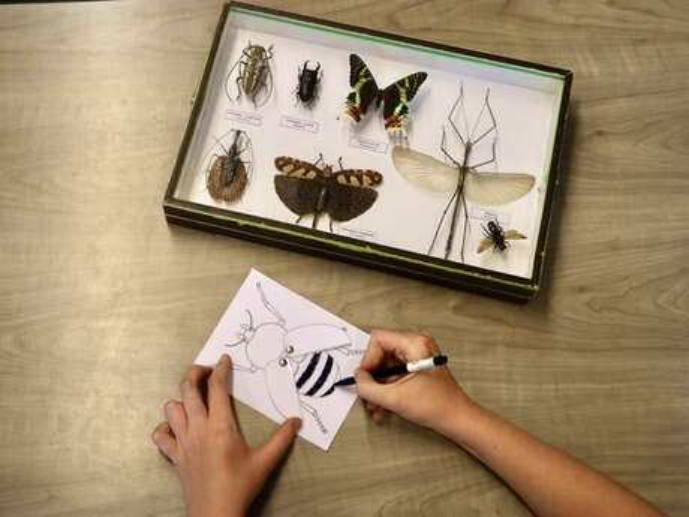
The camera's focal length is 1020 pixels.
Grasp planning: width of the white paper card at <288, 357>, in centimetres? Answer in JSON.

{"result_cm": 11.7}

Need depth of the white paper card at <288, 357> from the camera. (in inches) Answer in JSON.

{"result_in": 37.2}

